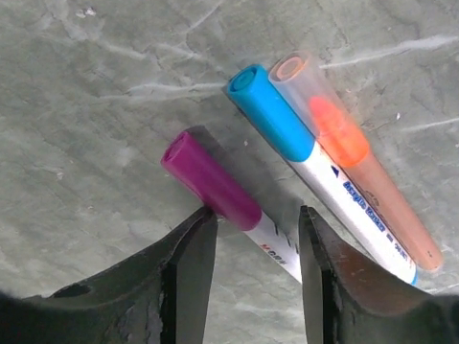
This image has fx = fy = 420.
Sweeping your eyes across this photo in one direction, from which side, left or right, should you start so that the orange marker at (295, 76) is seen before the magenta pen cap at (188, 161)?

Right

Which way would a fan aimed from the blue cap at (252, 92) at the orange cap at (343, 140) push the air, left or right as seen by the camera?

Right

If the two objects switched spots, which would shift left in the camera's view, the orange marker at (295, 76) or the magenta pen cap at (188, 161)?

The orange marker

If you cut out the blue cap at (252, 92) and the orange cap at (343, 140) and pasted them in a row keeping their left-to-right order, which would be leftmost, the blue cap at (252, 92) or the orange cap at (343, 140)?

The blue cap

